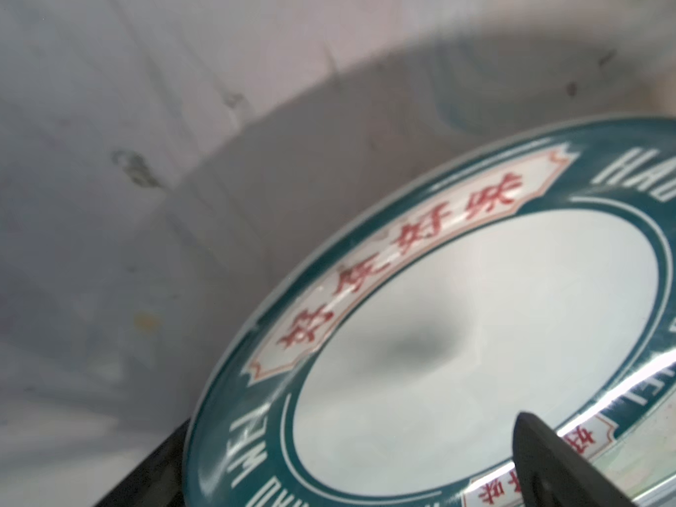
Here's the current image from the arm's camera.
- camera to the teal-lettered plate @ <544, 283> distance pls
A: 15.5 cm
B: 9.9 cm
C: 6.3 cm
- B
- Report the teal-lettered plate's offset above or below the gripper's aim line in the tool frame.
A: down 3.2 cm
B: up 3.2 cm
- B
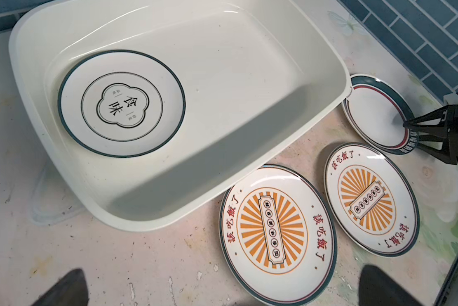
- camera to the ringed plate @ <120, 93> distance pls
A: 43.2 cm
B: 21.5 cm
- A
